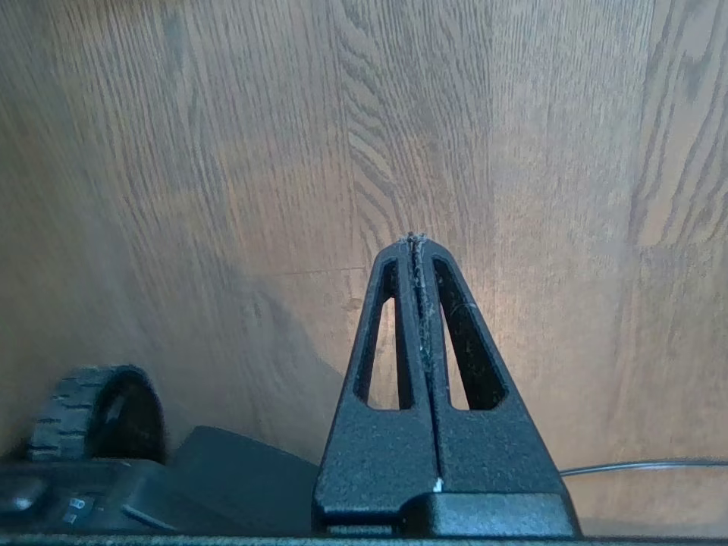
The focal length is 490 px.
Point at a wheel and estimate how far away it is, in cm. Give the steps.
Pixel: (100, 422)
Edge pixels: (42, 413), (162, 414)
Apparent size = √((162 - 42)² + (414 - 413)²) = 120 px
True size ≈ 12.0 cm
Depth = focal length · true size / apparent size = 490 · 12.0 / 120 = 49.0 cm
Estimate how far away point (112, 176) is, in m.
0.451
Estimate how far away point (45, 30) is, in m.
0.402
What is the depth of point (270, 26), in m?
0.394
